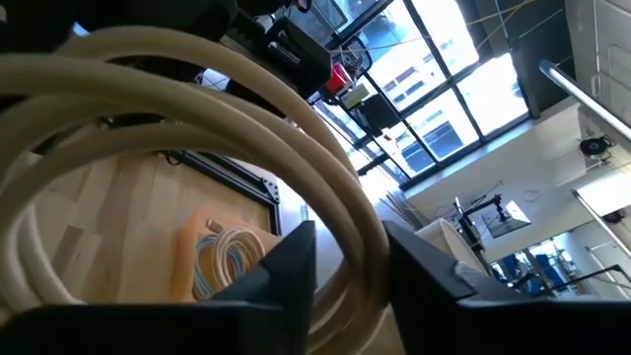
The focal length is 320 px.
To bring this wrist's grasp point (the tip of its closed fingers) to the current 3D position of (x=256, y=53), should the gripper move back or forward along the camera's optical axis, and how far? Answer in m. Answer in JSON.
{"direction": "forward", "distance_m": 0.054}

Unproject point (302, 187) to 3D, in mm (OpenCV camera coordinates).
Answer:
(-5, 3, 83)

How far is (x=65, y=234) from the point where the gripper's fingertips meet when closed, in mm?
485

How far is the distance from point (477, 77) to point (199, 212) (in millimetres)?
4660

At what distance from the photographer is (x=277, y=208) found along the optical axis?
2.805ft

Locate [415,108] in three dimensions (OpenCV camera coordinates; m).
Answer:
(1.368, -1.001, 4.632)

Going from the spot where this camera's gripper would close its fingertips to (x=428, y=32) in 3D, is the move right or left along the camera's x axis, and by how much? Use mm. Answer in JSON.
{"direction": "right", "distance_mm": 1289}

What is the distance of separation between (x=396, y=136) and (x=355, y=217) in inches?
200.55

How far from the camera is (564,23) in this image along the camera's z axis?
3821 millimetres

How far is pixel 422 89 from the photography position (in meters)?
4.413

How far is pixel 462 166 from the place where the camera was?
5.130 metres

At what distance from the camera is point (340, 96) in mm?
2526

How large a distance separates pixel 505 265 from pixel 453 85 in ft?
10.409

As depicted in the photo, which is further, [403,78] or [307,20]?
[403,78]

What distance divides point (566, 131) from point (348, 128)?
3.279 meters

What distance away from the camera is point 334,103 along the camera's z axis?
260.1 cm

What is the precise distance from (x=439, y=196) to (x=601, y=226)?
242.0 centimetres

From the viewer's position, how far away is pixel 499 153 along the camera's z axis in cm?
489.9

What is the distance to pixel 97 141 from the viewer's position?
0.086 metres

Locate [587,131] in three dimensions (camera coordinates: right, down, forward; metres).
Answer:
(3.864, -0.672, 4.589)

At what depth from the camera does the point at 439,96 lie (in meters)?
4.543

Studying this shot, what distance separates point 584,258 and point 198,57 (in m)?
6.419

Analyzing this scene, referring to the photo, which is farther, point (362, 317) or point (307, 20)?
point (307, 20)

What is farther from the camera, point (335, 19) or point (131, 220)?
point (335, 19)

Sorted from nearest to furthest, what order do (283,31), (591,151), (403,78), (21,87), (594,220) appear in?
1. (21,87)
2. (283,31)
3. (403,78)
4. (591,151)
5. (594,220)

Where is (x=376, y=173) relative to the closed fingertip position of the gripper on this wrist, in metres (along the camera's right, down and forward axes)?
(0.869, -0.095, 5.032)

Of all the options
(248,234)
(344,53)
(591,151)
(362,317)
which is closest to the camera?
(362,317)
